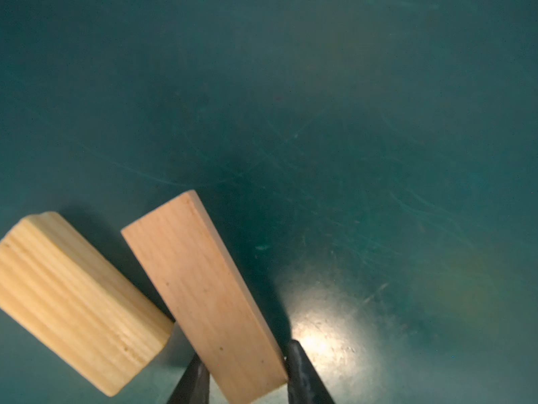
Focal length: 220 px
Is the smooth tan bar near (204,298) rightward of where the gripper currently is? No
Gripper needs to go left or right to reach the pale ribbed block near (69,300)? Left
